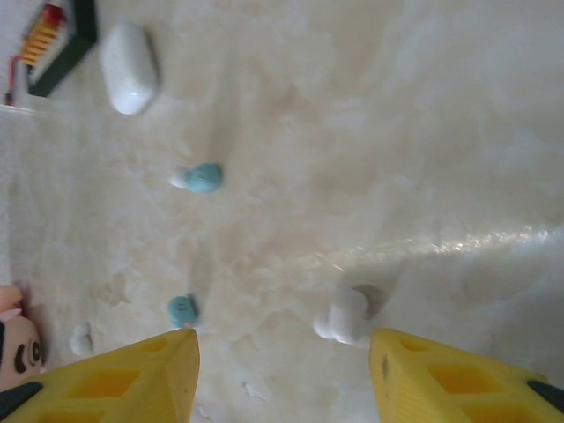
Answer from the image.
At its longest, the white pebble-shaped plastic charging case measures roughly 5.9 centimetres.
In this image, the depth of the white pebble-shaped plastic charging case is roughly 22.5 centimetres.
